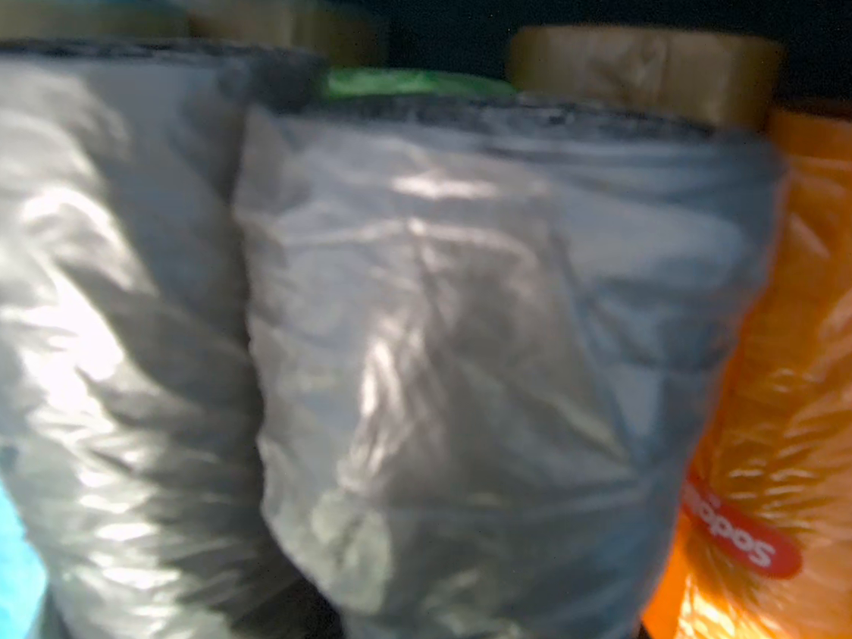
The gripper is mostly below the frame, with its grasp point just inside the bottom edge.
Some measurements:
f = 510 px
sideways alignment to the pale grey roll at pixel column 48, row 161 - left 4.3 cm
